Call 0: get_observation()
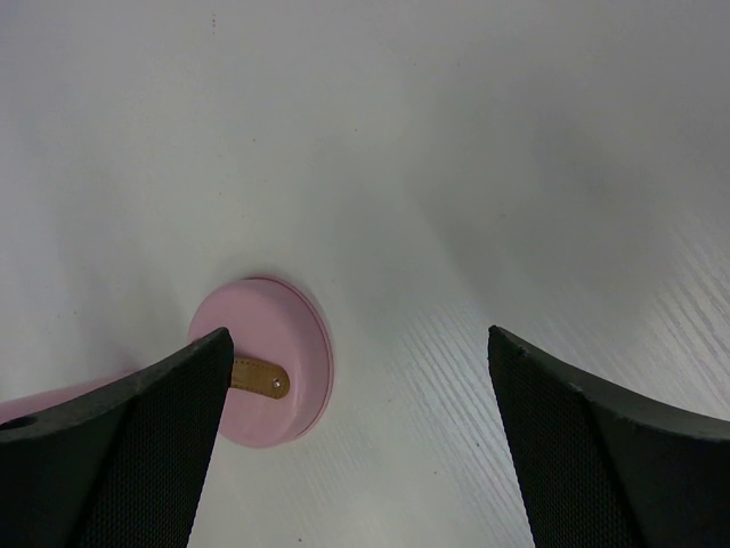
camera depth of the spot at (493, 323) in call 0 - 0.218 metres.
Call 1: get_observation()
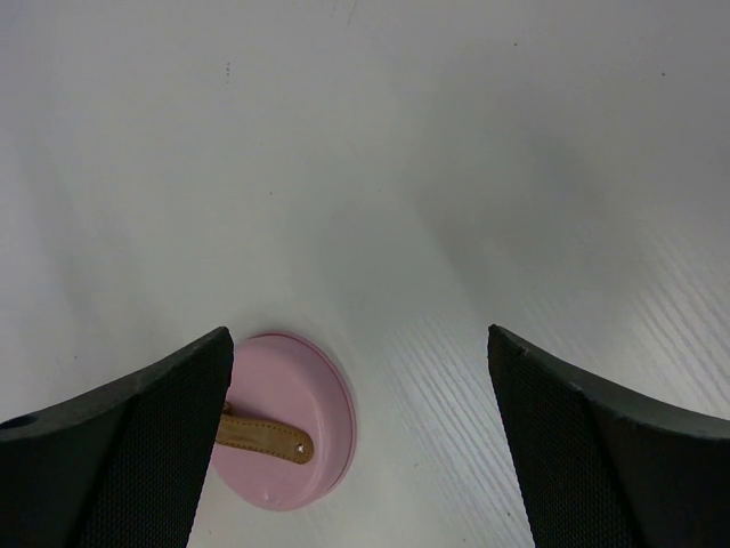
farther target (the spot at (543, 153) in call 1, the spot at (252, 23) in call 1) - The spot at (252, 23) in call 1.
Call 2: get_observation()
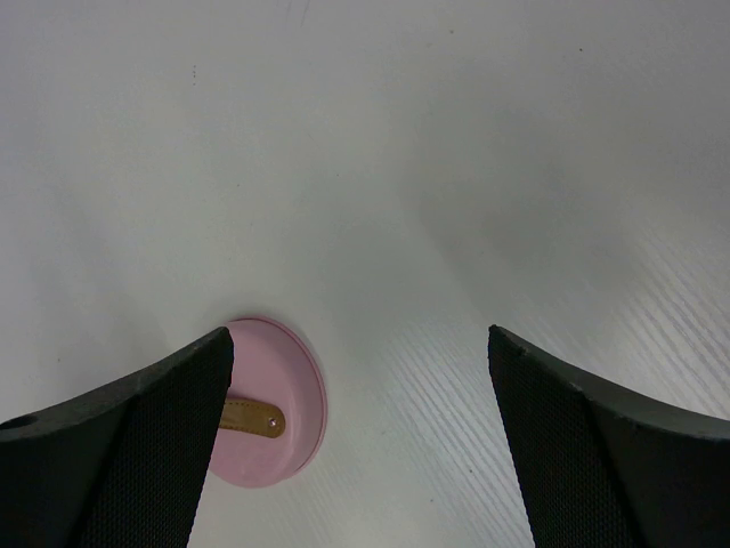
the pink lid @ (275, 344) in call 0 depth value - 0.257 metres.
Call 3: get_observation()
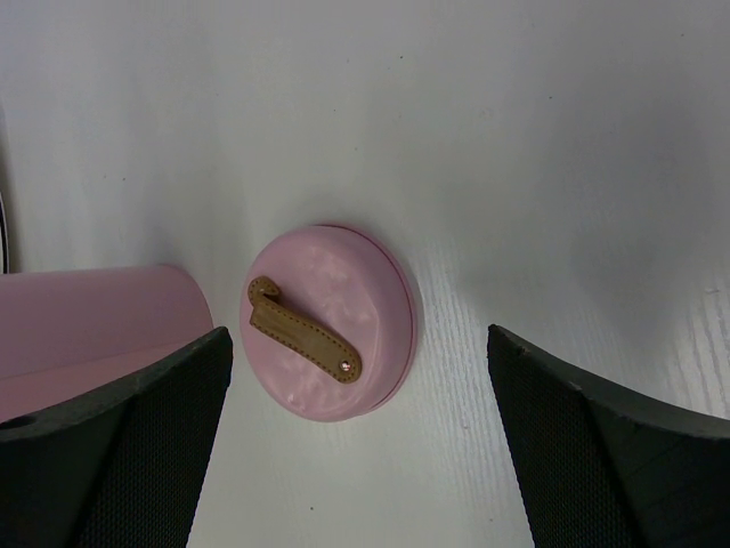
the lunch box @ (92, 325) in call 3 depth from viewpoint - 0.248 metres.
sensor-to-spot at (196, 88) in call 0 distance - 0.312 metres.
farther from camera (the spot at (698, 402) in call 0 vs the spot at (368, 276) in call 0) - The spot at (368, 276) in call 0.
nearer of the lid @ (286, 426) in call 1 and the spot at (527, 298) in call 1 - The spot at (527, 298) in call 1.
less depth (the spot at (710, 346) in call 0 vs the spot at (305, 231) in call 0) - The spot at (710, 346) in call 0.
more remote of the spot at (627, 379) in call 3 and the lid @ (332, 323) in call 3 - The lid @ (332, 323) in call 3.
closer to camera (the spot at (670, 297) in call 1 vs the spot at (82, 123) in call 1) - The spot at (670, 297) in call 1.
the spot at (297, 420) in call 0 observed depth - 0.258 metres.
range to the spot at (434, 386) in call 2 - 0.242 metres.
